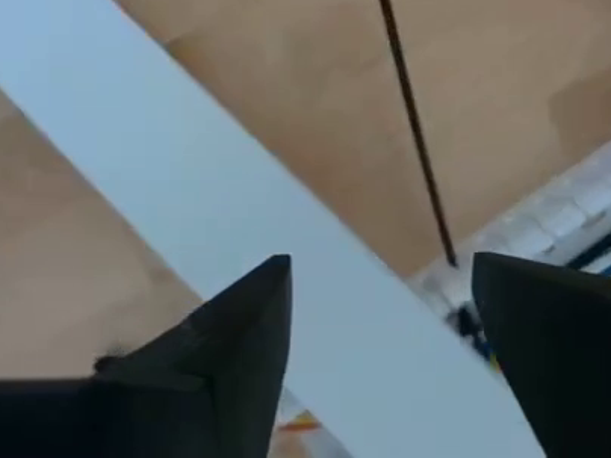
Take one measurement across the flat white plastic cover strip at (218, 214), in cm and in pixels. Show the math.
Physical size ≈ 5.5 cm
Edge pixels: (168, 267), (273, 158)
Apparent size = √((273 - 168)² + (267 - 158)²) = 151 px
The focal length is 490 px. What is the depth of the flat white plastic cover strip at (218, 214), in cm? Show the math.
Distance from the camera = focal length × physical size / apparent size = 490 × 5.5 / 151 = 17.8 cm
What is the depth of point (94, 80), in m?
0.173
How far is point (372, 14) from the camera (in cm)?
19.6
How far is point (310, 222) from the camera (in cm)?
18.0
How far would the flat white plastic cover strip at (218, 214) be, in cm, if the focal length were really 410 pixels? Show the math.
Distance from the camera = focal length × physical size / apparent size = 410 × 5.5 / 151 = 14.9 cm
